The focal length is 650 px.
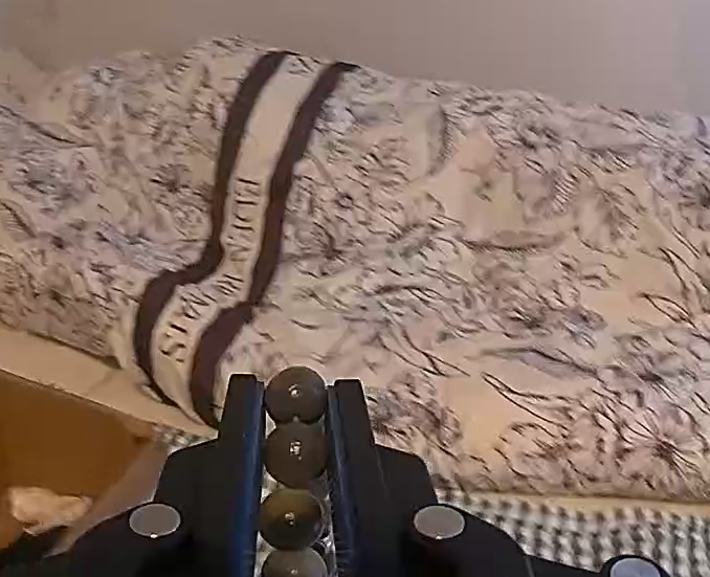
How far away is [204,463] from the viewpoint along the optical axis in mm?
89

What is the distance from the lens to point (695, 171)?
72.8cm

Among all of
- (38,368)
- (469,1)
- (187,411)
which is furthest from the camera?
(469,1)

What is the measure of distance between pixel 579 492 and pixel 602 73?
2.856ft

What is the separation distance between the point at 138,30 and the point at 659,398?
1388 millimetres

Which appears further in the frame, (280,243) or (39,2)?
(39,2)

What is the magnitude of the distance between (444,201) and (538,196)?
0.408 ft

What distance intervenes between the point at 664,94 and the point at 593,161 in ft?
1.593

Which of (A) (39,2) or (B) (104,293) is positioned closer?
(B) (104,293)

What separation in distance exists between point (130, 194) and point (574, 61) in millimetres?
848

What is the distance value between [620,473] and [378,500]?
1.730ft

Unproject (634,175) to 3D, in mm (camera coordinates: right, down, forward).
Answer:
(353, -134, 752)

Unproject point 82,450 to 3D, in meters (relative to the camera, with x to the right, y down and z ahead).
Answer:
(-0.226, 0.141, 0.500)

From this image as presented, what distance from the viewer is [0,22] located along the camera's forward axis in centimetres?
144.5

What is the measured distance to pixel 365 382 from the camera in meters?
0.633

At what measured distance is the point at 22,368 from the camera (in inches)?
31.13

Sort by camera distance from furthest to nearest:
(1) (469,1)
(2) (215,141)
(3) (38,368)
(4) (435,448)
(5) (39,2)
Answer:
(5) (39,2), (1) (469,1), (2) (215,141), (3) (38,368), (4) (435,448)

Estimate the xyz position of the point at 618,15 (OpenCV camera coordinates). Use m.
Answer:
(0.513, -0.503, 1.081)

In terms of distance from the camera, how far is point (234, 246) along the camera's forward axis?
87.3 centimetres

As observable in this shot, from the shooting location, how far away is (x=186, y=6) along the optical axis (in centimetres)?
135.7

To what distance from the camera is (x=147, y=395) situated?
748mm

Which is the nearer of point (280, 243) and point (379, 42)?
point (280, 243)

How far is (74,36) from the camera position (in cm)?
148.3
